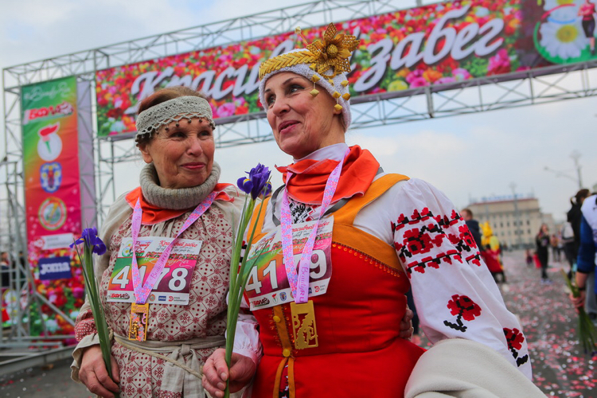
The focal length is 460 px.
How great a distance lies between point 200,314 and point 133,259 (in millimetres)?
371

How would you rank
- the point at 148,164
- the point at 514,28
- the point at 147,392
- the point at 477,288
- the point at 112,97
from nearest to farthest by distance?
the point at 477,288 → the point at 147,392 → the point at 148,164 → the point at 514,28 → the point at 112,97

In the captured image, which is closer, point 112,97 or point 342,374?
point 342,374

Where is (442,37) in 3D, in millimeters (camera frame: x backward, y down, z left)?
(-7078, -2466, -2198)

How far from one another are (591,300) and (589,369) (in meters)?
1.02

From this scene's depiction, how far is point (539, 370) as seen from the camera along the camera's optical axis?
469 centimetres

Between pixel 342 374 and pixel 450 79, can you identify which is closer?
pixel 342 374

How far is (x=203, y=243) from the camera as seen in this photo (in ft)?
6.08

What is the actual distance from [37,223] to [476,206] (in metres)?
79.9

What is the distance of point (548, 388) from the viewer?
4.12 m

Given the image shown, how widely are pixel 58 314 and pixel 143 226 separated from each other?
659 centimetres

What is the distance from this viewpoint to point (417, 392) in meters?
1.12

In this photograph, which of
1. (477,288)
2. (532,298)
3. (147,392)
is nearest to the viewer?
(477,288)

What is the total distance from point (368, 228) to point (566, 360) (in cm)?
481

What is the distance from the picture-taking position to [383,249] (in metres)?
1.35

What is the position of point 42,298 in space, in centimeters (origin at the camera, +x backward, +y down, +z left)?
(-726, 157, 401)

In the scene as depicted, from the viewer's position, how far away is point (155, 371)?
5.59 ft

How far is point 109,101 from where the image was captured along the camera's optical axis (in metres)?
8.38

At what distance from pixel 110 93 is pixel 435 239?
8315mm

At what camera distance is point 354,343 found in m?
1.31

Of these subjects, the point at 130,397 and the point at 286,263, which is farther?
the point at 130,397

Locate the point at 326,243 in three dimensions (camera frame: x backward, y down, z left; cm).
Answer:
(-136, 13, -8)

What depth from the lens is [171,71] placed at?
823 centimetres
